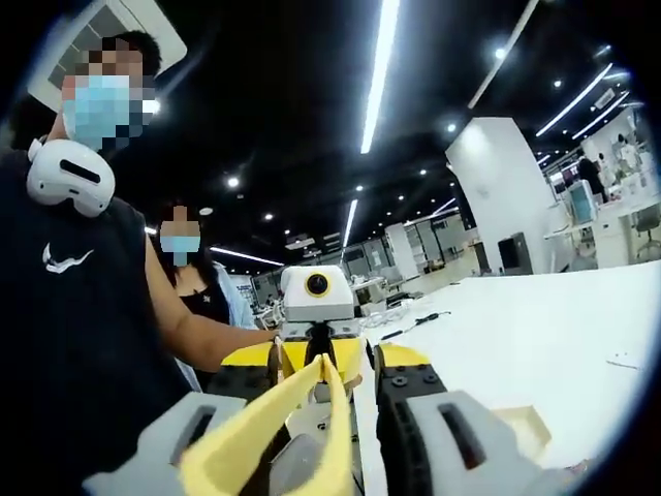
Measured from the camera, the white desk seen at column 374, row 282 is 5520 millimetres away.
